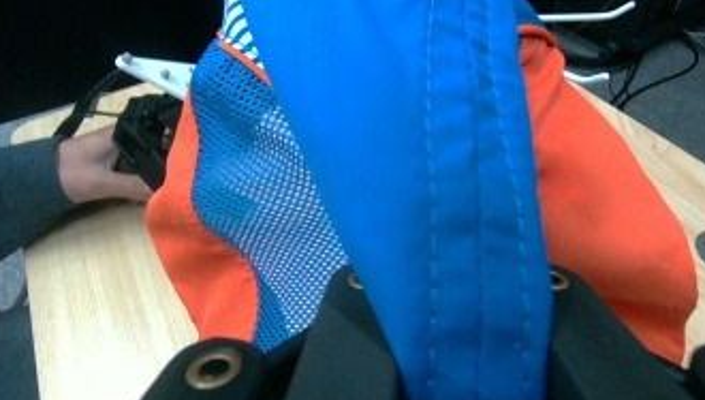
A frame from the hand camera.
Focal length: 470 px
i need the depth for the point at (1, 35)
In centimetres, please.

Approx. 139.0 cm

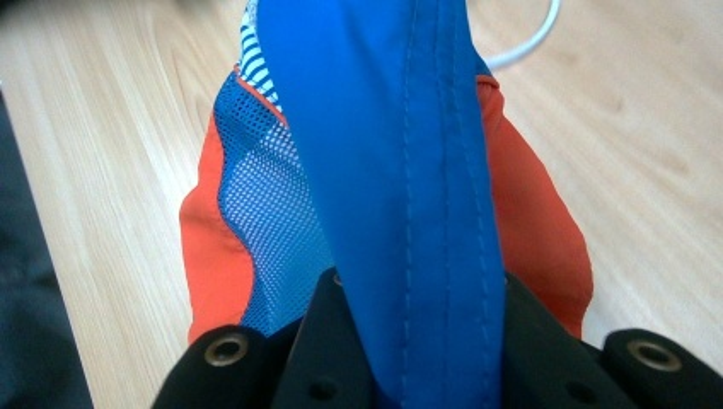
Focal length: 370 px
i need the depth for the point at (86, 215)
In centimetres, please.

Approx. 23.9 cm

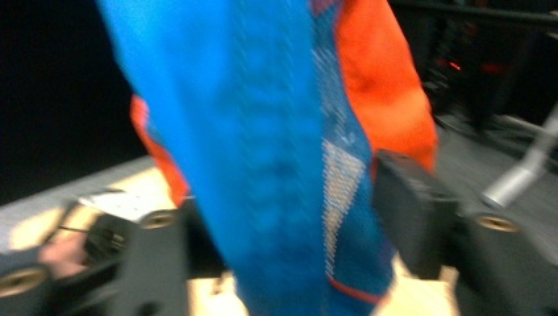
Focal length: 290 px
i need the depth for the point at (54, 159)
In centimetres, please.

Approx. 142.0 cm

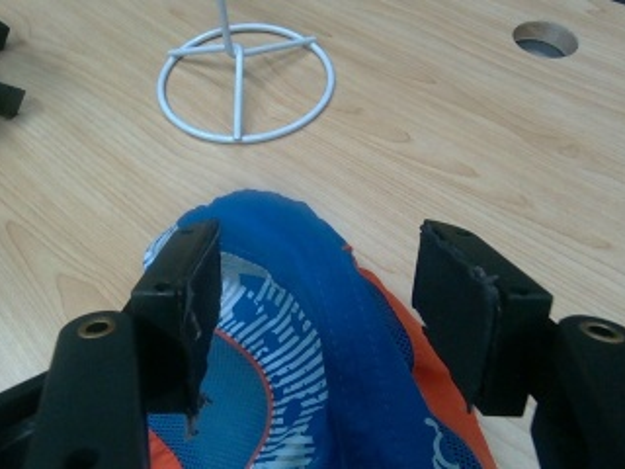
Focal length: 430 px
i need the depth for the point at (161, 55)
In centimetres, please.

Approx. 34.7 cm

